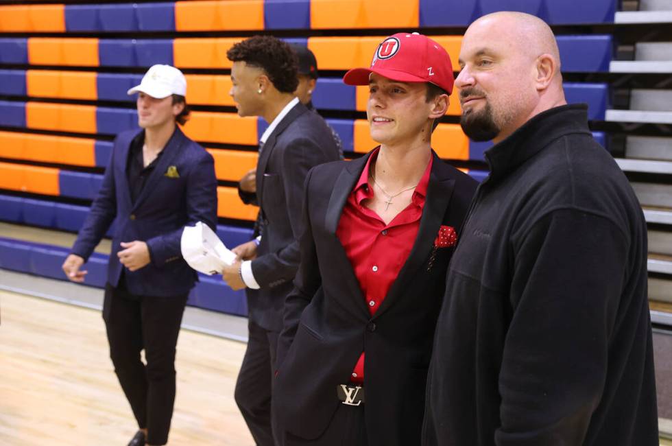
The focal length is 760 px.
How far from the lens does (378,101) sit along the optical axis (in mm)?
1761

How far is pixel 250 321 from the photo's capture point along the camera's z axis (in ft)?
8.82

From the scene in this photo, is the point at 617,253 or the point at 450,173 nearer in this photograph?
the point at 617,253

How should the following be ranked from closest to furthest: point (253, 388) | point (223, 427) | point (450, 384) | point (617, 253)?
point (617, 253), point (450, 384), point (253, 388), point (223, 427)

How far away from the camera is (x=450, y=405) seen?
1344 mm

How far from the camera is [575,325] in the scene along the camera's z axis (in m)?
1.11

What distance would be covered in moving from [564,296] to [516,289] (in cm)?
9

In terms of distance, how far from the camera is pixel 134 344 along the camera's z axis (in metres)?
2.97

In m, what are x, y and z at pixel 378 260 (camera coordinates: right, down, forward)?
(0.10, 0.08, 1.72)

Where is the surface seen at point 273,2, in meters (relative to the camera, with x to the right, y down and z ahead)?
(-0.38, -1.35, 4.66)

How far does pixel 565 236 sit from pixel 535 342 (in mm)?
163

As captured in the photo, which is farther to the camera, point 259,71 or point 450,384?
point 259,71

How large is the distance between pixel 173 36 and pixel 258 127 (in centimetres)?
108

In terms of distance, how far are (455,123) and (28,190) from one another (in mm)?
3457

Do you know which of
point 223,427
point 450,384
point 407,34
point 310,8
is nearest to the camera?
point 450,384

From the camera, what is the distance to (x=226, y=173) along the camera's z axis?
4938 millimetres

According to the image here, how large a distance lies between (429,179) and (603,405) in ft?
2.25

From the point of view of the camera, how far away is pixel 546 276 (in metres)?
1.12

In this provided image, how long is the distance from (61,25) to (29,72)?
1.61 ft

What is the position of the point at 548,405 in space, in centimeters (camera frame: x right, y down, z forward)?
(31, 27, 111)

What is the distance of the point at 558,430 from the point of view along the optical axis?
111cm

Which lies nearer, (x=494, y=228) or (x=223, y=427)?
(x=494, y=228)

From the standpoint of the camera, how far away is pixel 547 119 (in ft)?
4.19
